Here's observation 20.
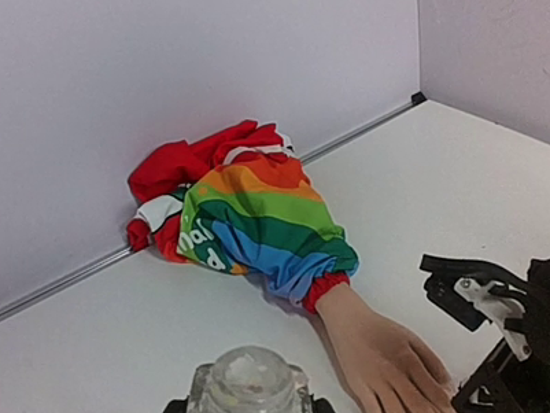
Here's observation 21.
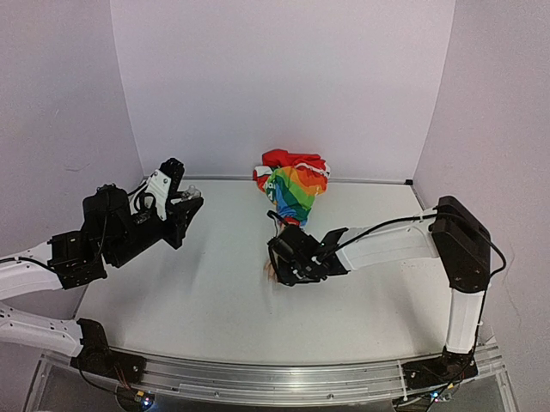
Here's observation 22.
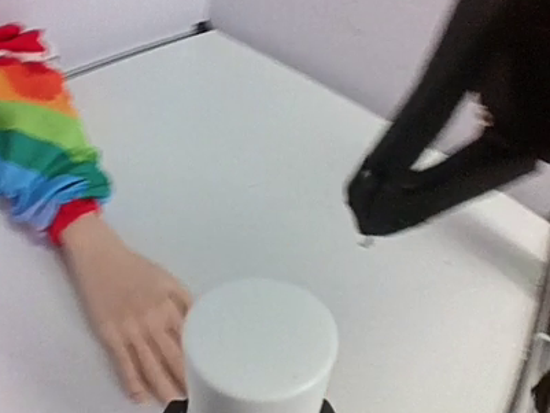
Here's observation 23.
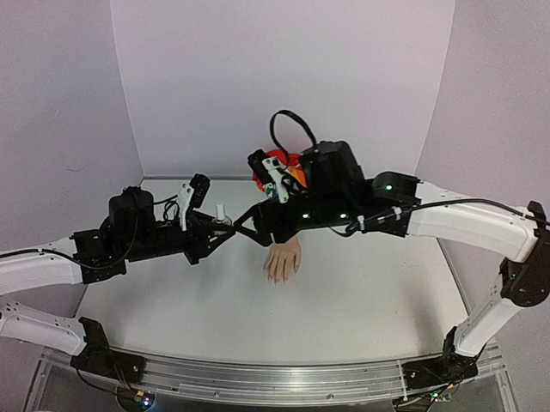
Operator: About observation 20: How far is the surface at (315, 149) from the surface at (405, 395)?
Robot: 53.5 cm.
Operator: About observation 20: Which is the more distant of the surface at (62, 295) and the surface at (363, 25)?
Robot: The surface at (363, 25).
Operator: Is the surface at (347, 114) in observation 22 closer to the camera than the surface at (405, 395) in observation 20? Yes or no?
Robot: No.
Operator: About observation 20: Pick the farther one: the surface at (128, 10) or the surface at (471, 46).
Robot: The surface at (471, 46).
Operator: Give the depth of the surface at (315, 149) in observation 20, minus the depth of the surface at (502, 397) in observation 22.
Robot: 44.0 cm.
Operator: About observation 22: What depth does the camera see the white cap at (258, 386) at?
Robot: 5.6 cm.
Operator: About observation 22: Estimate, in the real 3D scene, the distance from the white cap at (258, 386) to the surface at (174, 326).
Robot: 32.9 cm.
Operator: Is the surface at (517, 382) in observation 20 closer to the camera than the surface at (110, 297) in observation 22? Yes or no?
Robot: Yes.
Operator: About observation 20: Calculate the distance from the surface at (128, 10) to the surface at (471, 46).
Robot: 61.7 cm.
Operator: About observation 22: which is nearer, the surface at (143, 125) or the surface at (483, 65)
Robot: The surface at (483, 65).
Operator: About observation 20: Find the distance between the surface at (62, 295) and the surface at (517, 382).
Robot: 55.9 cm.
